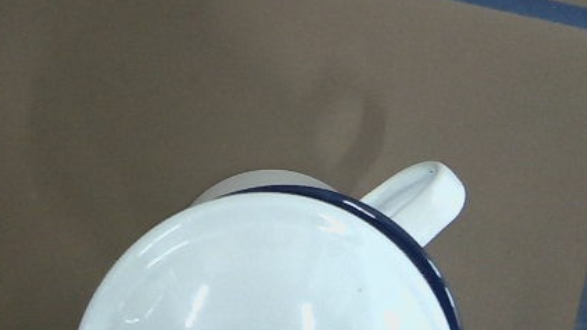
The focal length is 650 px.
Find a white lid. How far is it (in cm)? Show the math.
Position in the image: (255, 319)
Edges: (91, 301), (437, 301)
Size in pixels = 437 − 91 = 346 px
Actual size ≈ 9.2 cm
Distance from the camera = focal length × actual size / size in pixels = 650 × 9.2 / 346 = 17.3 cm
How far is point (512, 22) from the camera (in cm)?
29.0
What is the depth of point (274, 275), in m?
0.168
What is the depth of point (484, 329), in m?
0.289
